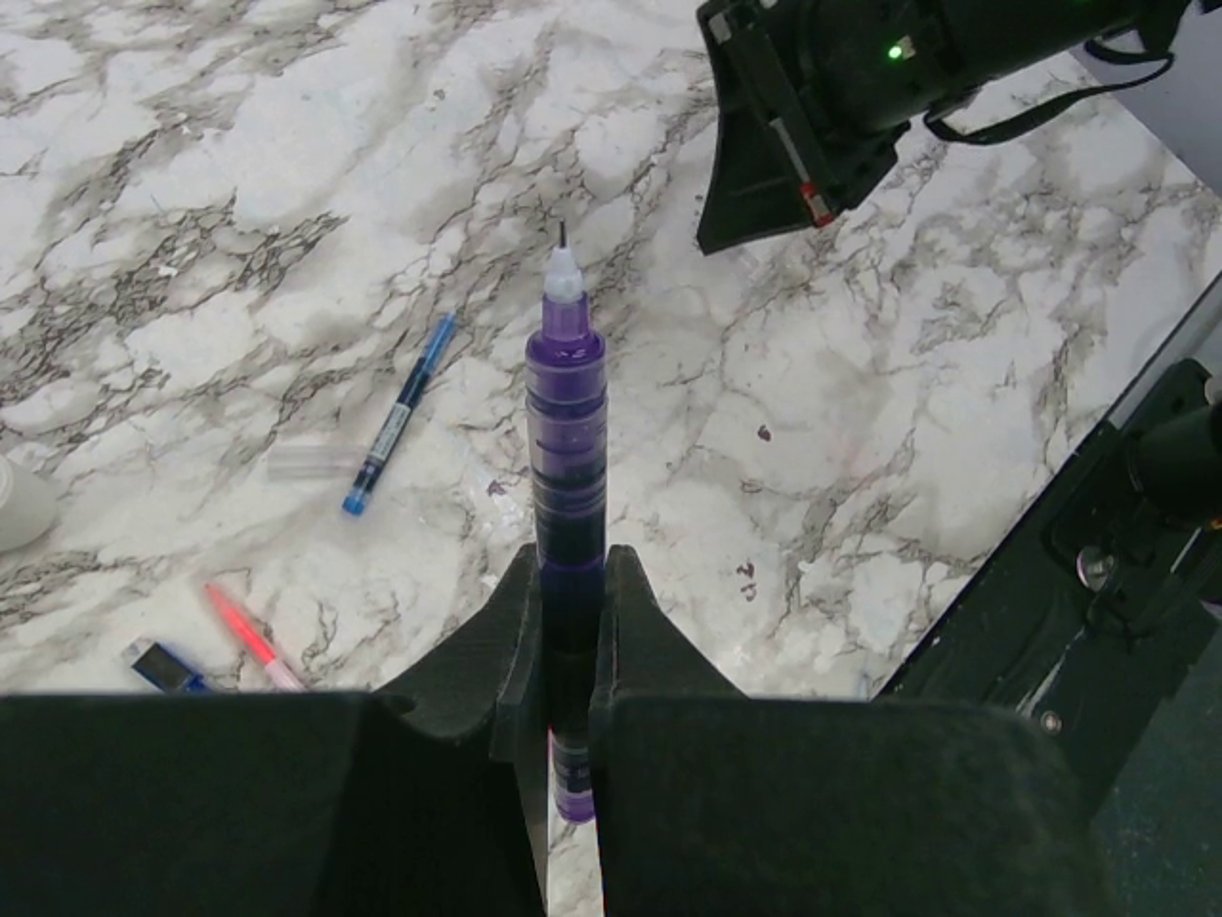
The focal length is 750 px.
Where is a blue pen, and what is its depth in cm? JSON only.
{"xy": [388, 438], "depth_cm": 36.2}
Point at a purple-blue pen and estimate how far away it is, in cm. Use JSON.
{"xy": [566, 352], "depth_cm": 8.3}
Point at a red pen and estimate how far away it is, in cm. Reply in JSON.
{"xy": [231, 612], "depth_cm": 32.6}
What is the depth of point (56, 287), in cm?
35.5
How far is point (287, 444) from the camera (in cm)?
35.8
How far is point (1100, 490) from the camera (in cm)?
45.3
